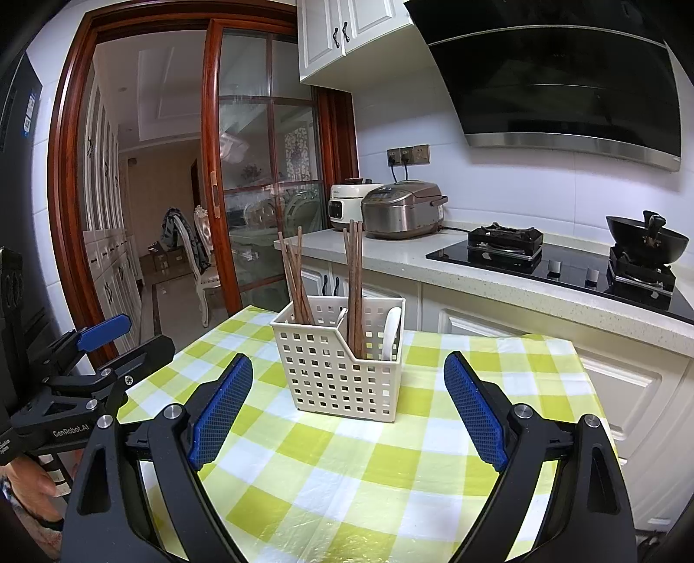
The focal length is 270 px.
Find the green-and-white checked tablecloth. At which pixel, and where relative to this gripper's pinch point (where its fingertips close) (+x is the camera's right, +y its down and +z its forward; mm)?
(347, 467), offset (-3, 172, 128)

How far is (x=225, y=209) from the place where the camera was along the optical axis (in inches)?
45.68

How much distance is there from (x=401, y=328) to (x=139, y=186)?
564.9 centimetres

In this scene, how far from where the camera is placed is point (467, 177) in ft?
3.348

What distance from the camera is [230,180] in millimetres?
1141

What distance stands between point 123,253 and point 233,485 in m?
3.105

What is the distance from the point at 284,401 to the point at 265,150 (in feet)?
4.202

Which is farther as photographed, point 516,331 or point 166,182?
point 166,182

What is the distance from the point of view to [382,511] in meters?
0.198

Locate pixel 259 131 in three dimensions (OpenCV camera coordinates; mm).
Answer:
(-467, -806, 1175)

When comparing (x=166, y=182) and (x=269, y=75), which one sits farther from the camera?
(x=166, y=182)

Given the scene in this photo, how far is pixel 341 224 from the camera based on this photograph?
1.238 m

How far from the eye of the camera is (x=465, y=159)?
99.5cm

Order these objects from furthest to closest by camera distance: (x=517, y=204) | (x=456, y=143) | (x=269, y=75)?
(x=269, y=75) → (x=456, y=143) → (x=517, y=204)

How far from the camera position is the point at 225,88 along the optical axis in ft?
3.157

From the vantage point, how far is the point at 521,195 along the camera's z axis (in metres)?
0.862

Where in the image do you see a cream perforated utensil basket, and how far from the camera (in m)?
[338,372], 0.301 m

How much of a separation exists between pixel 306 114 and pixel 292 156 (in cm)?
28.8

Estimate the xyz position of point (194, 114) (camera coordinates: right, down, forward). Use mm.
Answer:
(-2702, -3008, 3386)
